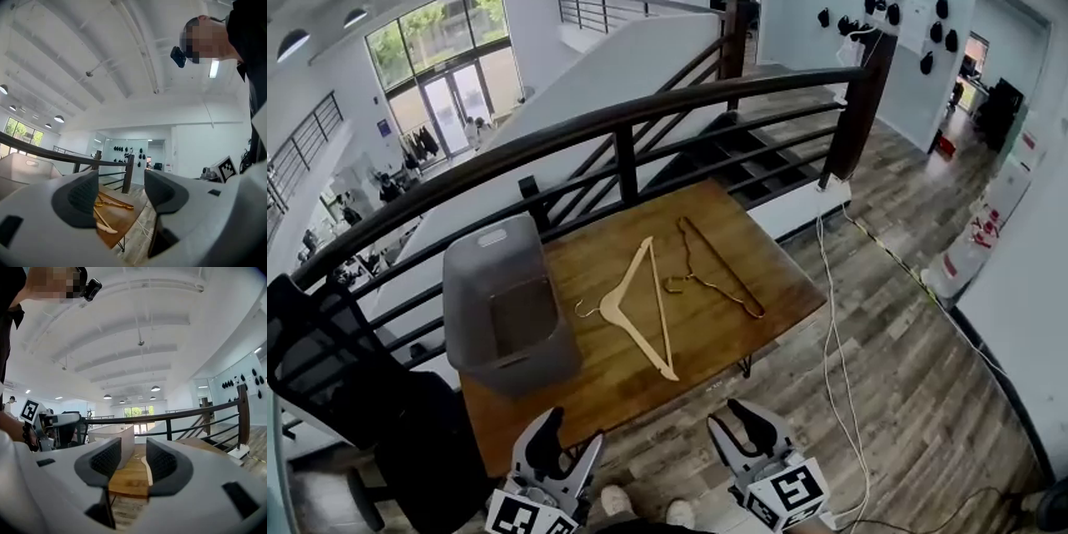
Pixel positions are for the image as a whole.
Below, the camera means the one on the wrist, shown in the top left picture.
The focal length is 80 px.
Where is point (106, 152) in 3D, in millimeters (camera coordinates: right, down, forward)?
(-1707, 1220, 4663)

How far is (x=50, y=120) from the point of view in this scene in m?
3.946

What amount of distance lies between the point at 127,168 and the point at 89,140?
8.577 feet

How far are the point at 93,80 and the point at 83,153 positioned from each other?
3.375 metres

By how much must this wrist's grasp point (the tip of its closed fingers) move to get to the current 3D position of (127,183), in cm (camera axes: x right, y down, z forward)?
(-11.9, 128.5, 178.6)

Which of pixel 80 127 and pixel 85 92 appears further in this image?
pixel 80 127

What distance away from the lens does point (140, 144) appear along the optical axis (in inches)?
170.52

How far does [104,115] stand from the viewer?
10.672 ft

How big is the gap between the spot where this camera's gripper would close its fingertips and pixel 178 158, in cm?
214.5

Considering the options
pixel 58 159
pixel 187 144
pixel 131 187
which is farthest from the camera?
pixel 131 187

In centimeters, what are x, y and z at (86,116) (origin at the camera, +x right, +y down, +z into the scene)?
(-257.1, -92.5, 381.5)

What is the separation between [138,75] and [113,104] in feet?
5.370

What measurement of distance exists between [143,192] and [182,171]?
1.655 meters

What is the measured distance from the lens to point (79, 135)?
3.867 metres

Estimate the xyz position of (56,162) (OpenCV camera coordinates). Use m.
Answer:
(-1.921, 0.780, 1.358)

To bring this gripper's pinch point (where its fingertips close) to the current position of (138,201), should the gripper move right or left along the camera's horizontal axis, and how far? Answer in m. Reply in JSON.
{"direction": "right", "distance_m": 0.076}

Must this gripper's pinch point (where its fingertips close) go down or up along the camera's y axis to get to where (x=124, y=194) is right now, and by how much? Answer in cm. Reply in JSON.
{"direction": "down", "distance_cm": 56.6}

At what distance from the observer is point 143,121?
8.095 ft

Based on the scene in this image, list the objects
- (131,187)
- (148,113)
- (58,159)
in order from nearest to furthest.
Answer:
(58,159), (148,113), (131,187)

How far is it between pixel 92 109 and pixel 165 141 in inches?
169.06

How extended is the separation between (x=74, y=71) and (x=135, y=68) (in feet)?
7.540

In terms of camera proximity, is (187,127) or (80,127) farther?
(80,127)

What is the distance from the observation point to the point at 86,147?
3358mm

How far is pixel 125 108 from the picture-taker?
2954 millimetres

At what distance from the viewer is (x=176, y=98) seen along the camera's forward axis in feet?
7.709

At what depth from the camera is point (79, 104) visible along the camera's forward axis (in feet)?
12.076

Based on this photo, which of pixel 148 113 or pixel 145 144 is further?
pixel 145 144
